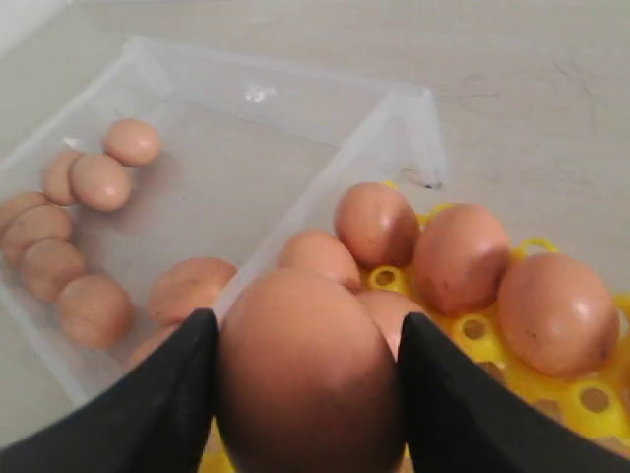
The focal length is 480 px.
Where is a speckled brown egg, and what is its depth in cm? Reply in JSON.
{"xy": [101, 182], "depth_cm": 39.0}
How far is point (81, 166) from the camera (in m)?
0.405
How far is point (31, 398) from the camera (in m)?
0.321
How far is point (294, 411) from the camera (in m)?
0.089
